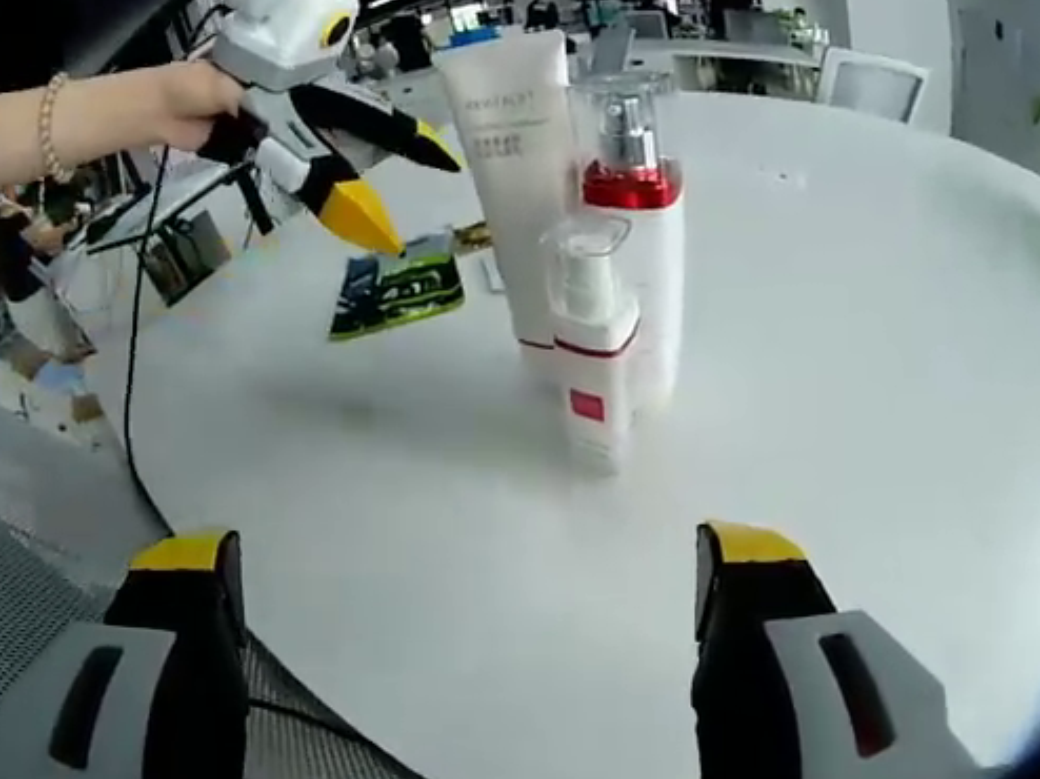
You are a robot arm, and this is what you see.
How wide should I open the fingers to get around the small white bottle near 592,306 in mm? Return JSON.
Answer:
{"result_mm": 30}
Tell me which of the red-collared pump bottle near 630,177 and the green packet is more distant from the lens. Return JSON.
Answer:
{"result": "green packet"}
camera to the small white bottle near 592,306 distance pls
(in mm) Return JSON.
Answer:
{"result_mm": 144}
